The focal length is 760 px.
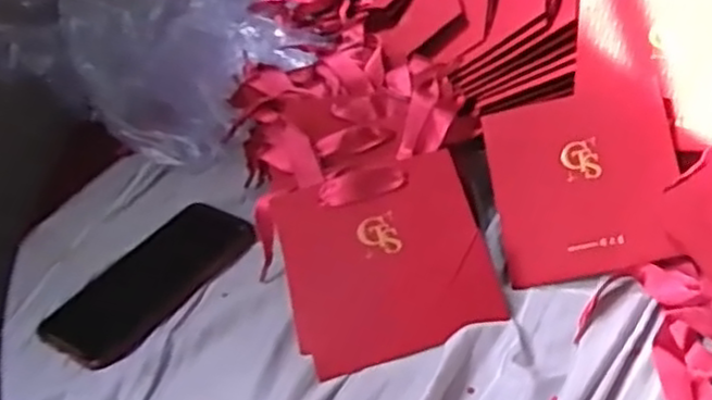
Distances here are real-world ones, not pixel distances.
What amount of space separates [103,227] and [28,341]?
131 millimetres

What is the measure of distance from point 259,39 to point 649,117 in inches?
17.86

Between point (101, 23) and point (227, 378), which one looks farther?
point (101, 23)

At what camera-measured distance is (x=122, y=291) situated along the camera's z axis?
629 mm

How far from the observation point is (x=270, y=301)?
1.967ft

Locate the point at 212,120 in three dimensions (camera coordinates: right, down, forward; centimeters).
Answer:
(-13.0, -7.4, 75.5)

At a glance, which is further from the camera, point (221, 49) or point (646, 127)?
point (221, 49)

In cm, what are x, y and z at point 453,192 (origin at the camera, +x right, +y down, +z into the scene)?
(7.3, -0.5, 55.5)

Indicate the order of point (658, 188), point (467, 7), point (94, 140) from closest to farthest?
point (658, 188) < point (467, 7) < point (94, 140)

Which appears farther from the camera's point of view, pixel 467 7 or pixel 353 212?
pixel 467 7

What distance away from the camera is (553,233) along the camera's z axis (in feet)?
1.838

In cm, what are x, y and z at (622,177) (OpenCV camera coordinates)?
(20.2, -1.7, 55.2)

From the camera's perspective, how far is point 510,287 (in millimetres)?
560

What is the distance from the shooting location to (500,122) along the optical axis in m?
0.590

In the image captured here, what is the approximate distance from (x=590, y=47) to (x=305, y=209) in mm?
255

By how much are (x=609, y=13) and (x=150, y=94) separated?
44.2cm

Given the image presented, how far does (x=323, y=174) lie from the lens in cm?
59.9

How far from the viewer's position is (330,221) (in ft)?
1.866

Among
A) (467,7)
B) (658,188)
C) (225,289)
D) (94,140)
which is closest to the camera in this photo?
(658,188)

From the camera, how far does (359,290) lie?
55.1 cm

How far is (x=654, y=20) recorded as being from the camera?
0.569 metres

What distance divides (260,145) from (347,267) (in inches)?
6.07

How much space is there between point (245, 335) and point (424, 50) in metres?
0.325
